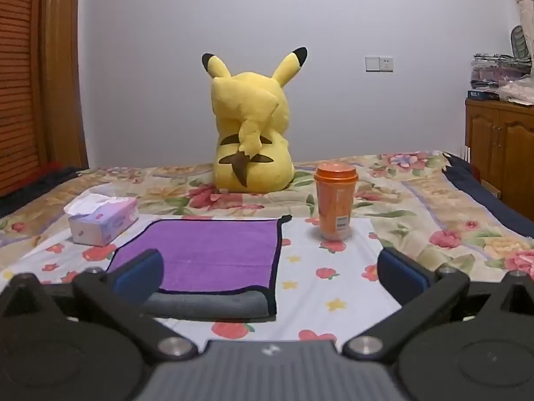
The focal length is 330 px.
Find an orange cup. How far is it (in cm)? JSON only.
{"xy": [337, 179], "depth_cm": 56.0}
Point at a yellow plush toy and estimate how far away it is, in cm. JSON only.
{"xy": [249, 104], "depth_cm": 86.3}
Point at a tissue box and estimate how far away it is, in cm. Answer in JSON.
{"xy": [96, 228], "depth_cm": 56.3}
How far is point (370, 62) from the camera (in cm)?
177.0
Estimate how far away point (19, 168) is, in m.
0.863
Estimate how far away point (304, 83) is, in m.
1.837
